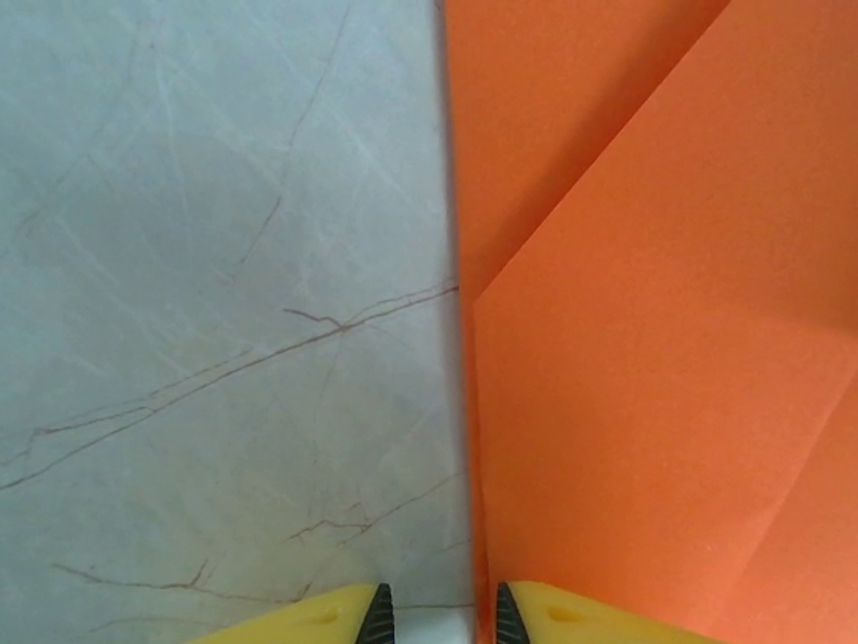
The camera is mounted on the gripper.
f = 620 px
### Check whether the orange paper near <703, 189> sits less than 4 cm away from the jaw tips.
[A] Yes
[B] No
[B]

